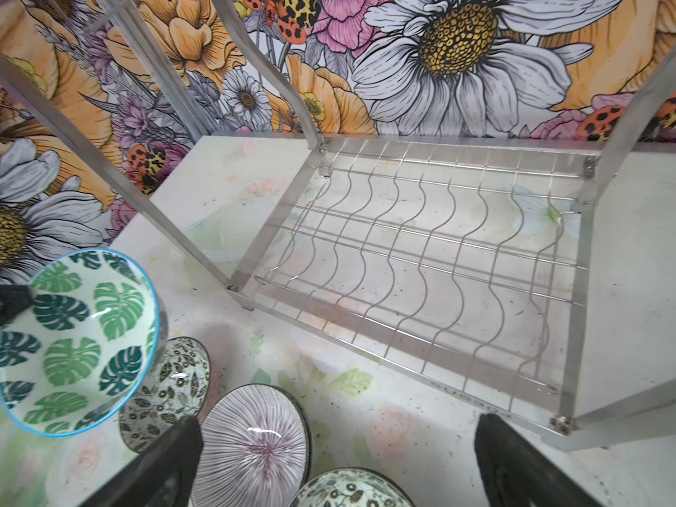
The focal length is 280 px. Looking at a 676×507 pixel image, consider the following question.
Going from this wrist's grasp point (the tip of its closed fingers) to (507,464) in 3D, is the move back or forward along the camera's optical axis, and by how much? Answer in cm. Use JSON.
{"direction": "back", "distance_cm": 2.0}

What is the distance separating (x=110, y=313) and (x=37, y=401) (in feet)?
0.23

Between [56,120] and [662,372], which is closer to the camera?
[56,120]

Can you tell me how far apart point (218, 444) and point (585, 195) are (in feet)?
1.53

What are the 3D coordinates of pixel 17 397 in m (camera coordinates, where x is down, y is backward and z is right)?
(0.095, -0.195, -0.227)

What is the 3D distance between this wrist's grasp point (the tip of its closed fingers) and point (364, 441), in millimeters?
237

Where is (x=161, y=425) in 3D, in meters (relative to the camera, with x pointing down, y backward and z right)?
(0.199, -0.339, -0.218)

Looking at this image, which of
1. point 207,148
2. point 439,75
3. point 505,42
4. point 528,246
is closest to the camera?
point 528,246

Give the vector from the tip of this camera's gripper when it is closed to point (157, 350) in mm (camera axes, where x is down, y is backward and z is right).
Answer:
(16, -125, -139)

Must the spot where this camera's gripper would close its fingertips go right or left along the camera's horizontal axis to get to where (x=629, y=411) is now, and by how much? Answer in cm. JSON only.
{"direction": "right", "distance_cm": 15.5}

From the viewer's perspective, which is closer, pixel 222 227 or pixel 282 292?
pixel 282 292

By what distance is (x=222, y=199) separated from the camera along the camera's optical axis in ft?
1.93

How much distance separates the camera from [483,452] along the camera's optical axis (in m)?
0.08

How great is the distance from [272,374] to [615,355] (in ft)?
1.20

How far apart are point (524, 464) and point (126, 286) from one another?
284mm

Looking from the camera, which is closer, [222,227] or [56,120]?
[56,120]

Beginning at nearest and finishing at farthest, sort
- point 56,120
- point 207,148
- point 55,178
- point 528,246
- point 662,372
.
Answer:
1. point 56,120
2. point 662,372
3. point 528,246
4. point 55,178
5. point 207,148

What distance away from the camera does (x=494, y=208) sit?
1.293ft

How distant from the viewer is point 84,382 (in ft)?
0.73

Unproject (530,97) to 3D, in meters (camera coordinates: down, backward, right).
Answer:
(-0.213, -0.429, 0.283)

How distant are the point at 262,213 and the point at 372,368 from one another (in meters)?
0.34

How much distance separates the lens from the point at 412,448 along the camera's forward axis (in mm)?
273

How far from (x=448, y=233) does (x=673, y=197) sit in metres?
0.25

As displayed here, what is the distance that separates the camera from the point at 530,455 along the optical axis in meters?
0.07

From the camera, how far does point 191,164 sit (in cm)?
69.6

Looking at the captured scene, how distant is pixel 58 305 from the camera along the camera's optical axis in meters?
0.23

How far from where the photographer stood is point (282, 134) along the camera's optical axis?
2.264 feet
